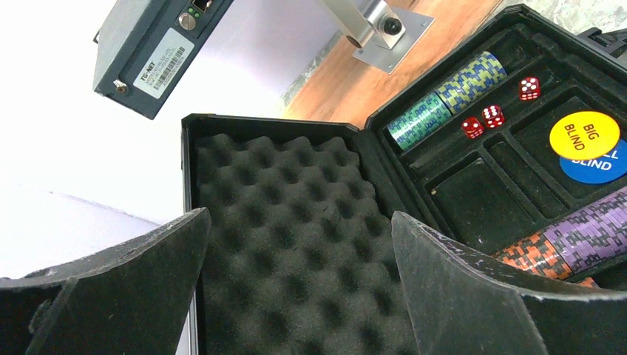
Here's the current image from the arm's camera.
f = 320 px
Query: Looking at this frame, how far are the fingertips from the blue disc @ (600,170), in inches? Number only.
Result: 11.3
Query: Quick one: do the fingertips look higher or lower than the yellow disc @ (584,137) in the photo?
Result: lower
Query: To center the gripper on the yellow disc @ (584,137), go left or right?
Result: right
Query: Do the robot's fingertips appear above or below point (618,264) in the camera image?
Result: above
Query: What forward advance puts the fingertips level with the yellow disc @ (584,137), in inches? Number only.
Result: 5.2
